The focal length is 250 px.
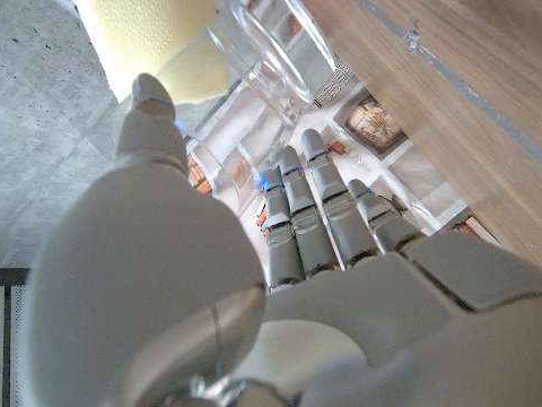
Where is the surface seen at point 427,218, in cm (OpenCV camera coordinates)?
(30.2, 2.7, 46.1)

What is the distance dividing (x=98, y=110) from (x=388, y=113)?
0.881 meters

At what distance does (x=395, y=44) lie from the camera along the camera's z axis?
0.319 meters

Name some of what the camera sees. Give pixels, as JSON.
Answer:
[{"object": "sponge", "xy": [155, 41]}, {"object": "glass cup", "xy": [272, 55]}]

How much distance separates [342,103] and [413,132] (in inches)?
8.32

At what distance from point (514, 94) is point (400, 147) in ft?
1.103

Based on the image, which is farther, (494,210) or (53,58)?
(53,58)

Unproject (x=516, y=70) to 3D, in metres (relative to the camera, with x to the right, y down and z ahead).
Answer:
(0.181, -0.090, 0.173)

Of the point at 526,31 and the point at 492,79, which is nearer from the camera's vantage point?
the point at 526,31

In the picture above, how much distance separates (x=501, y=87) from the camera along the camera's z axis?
19.5 centimetres

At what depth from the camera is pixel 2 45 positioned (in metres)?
0.656

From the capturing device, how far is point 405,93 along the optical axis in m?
0.385

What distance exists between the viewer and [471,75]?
8.69 inches

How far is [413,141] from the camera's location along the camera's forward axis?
0.494 metres

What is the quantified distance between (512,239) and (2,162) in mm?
1313

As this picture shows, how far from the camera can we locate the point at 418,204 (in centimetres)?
47.4

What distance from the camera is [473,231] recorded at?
419 millimetres

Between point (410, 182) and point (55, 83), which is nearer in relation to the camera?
point (410, 182)
